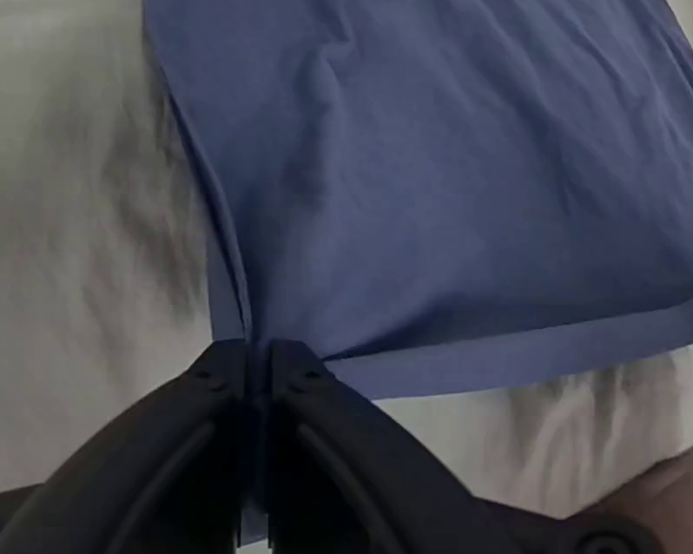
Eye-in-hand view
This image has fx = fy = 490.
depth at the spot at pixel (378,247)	9 inches
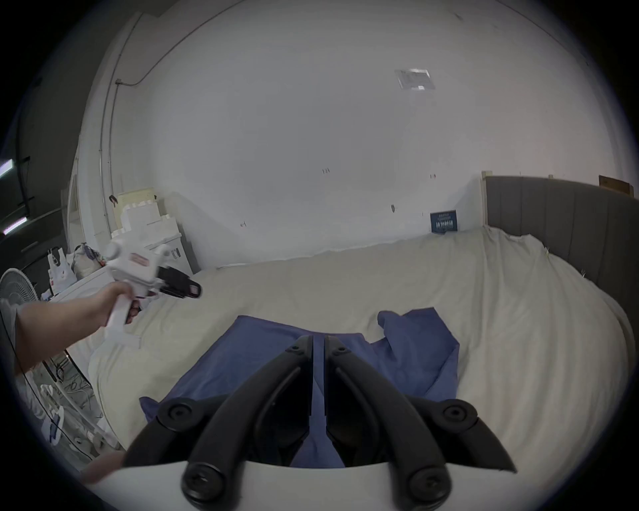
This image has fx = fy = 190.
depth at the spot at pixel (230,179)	45 inches
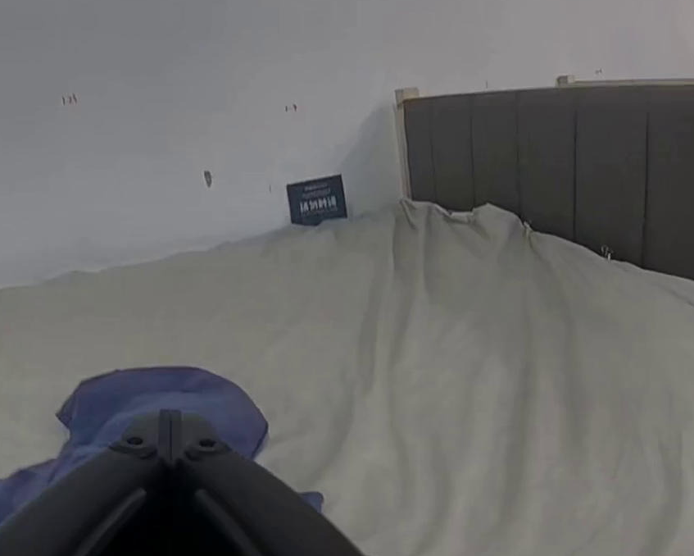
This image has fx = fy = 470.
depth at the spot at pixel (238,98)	47 inches
